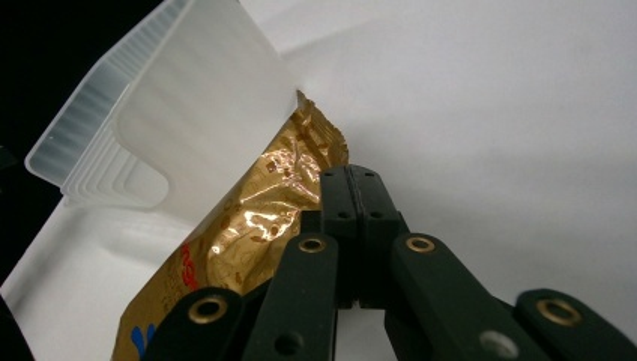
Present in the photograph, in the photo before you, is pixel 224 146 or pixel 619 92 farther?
pixel 224 146

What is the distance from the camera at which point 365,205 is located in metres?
0.084

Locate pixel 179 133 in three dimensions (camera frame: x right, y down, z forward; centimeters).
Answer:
(-6.9, -2.3, 16.1)

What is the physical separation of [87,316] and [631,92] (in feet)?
1.200

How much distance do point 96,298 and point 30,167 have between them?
12.9 cm

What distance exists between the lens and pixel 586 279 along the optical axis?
0.092 m

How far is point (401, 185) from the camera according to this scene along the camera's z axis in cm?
14.5

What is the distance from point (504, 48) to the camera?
0.147 metres

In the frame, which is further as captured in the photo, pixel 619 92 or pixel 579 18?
pixel 579 18

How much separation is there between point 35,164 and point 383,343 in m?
0.331

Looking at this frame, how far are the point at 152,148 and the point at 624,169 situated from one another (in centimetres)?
17.8

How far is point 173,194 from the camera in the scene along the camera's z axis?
0.161 meters

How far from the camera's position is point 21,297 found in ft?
1.338

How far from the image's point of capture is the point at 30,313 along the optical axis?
35.7 cm

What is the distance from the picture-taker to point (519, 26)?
0.485 feet

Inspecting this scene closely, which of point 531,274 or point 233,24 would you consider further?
point 233,24

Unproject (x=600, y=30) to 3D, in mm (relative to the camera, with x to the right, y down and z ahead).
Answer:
(108, -57, 124)
